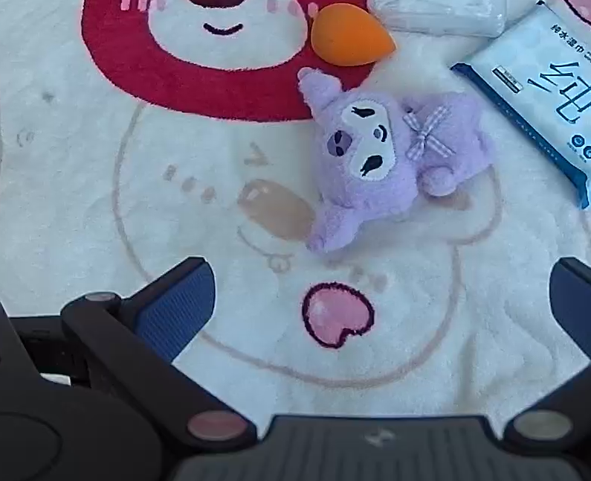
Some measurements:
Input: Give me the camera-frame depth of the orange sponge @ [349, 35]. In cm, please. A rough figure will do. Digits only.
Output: 32
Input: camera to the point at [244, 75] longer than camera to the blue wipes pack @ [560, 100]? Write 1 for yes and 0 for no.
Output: 1
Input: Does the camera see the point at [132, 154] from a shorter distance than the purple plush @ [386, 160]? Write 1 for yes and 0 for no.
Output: 0
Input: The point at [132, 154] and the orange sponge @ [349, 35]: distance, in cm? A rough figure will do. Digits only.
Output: 16
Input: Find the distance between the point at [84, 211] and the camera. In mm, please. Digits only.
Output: 336
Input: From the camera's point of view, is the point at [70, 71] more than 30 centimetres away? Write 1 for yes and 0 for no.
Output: 1
